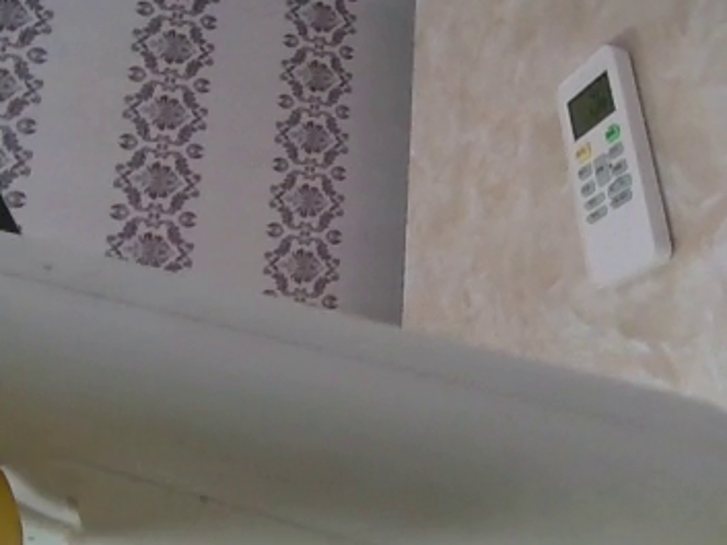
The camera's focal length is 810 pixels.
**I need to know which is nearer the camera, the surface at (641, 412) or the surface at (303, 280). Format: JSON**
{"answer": "surface at (641, 412)"}

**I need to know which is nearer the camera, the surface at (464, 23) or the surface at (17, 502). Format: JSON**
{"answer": "surface at (17, 502)"}

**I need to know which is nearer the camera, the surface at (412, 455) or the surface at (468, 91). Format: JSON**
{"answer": "surface at (412, 455)"}

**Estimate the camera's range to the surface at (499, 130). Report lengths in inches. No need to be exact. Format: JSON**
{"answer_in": 22}

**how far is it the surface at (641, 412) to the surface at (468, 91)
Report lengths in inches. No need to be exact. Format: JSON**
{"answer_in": 22}

